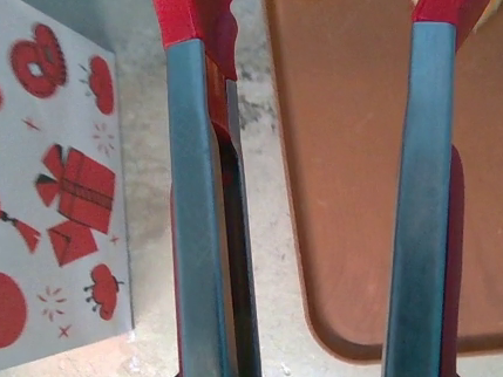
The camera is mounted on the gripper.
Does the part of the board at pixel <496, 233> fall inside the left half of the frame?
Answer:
No
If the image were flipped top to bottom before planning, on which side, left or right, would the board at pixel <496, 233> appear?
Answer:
Right
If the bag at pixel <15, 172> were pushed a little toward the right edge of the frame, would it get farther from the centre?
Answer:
No
